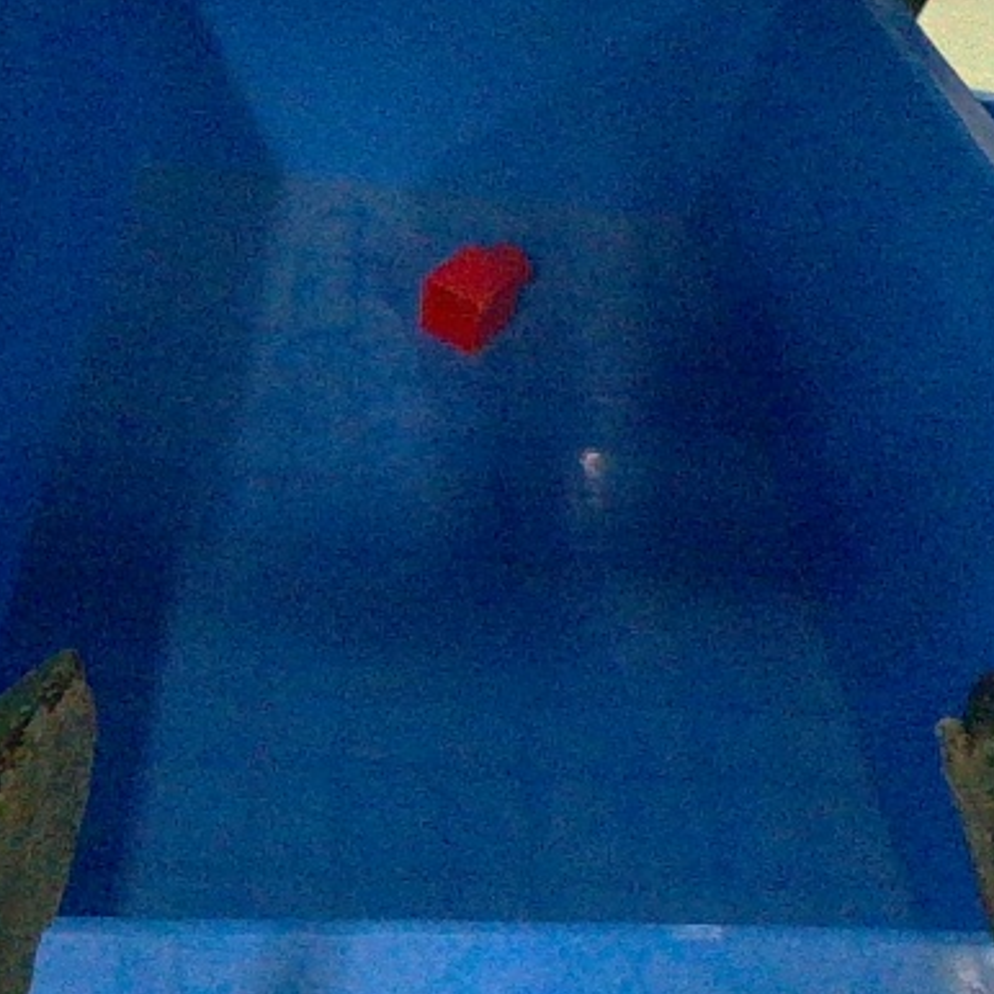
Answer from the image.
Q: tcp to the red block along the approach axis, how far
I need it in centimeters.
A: 37.8
